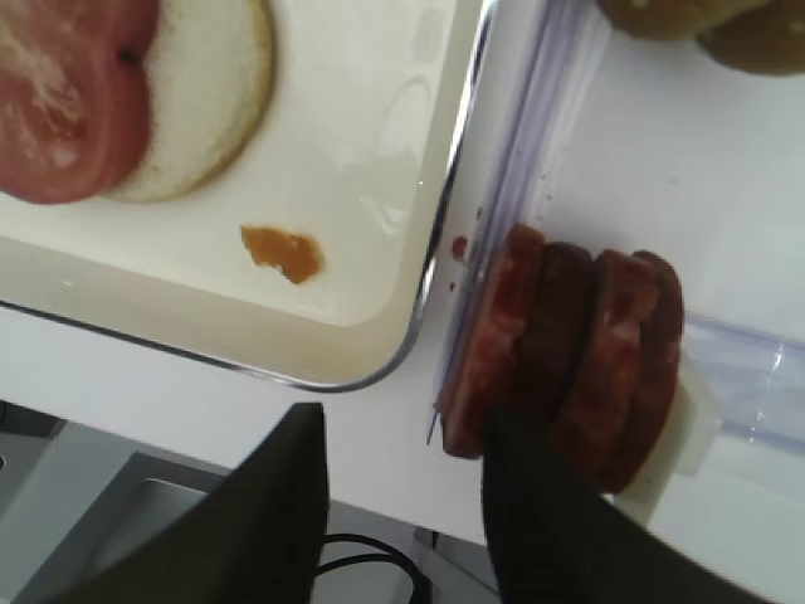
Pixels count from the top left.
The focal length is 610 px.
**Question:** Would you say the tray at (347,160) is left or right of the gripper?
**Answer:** Left

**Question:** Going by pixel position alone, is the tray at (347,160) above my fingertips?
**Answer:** Yes

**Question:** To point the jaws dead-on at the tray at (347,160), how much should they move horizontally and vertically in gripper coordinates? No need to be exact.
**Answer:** 2cm to the left, then 4cm up

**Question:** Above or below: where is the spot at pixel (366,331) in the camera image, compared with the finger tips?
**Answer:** Above

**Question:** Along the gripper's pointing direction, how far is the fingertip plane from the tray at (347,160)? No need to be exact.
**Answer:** ~8cm

